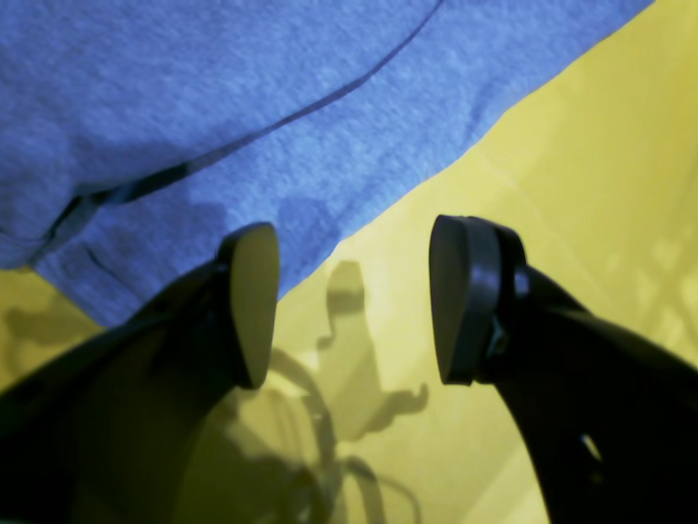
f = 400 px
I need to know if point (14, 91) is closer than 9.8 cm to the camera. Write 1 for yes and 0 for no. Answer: 0
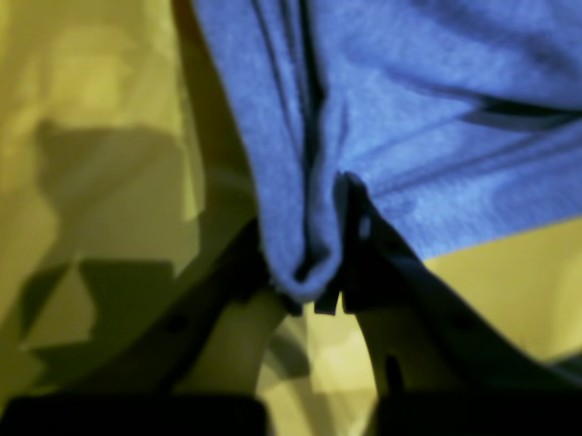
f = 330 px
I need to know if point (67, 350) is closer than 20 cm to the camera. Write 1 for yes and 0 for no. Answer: 1
